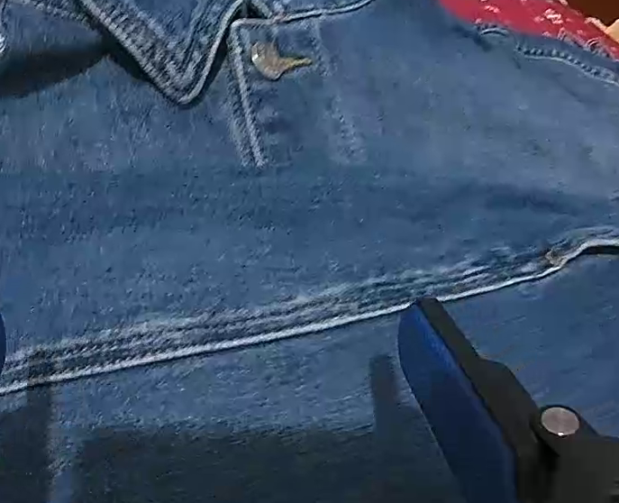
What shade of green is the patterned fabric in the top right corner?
That fabric isn't green; it is red with a pale pattern.

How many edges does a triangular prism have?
Nine edges

Could you tell me how far apart the surface at column 551, row 361 and the denim jacket at column 246, row 227 really are? Round it.
~12 cm

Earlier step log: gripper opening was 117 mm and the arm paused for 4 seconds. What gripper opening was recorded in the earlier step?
The recorded gripper opening was 117 mm.

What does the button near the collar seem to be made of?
It seems to be made of metal.

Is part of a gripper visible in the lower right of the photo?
Yes, it is.

Which of these is closer to the viewer: the surface at column 430, row 324 or the surface at column 74, row 86?
The surface at column 430, row 324

the surface at column 159, row 391 vs the denim jacket at column 246, row 227, which is further away
The denim jacket at column 246, row 227

